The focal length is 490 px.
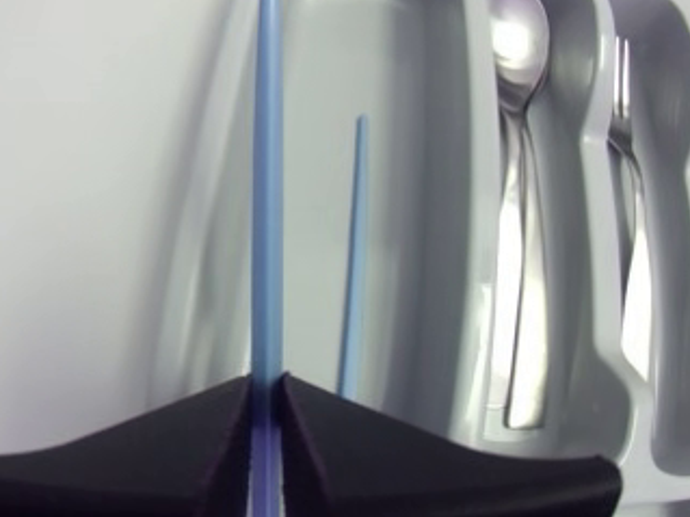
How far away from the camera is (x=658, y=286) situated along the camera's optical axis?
0.196m

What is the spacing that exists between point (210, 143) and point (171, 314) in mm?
51

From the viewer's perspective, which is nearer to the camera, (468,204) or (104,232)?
(468,204)

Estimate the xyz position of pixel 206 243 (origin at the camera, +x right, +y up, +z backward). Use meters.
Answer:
(-0.038, 0.004, -0.133)

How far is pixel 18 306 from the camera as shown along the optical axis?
16.7cm

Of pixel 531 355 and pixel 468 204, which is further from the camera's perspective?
pixel 531 355

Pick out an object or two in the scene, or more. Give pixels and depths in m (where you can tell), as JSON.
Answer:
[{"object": "thin blue stick", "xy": [262, 152]}, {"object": "spoon", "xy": [515, 44], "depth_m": 0.204}]

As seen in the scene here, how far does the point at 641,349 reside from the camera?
0.188 meters

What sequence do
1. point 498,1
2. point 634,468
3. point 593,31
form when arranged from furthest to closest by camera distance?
1. point 498,1
2. point 593,31
3. point 634,468

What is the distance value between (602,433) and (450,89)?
133 mm

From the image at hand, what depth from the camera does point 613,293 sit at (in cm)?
17.1

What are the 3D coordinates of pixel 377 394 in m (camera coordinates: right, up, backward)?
(0.012, -0.049, -0.173)

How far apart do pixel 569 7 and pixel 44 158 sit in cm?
25.5

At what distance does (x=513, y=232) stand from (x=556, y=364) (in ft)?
0.182

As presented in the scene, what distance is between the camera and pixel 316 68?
212 millimetres

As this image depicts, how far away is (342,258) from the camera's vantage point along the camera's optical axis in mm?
187

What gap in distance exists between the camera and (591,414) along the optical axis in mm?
151

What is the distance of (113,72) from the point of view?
0.204 meters
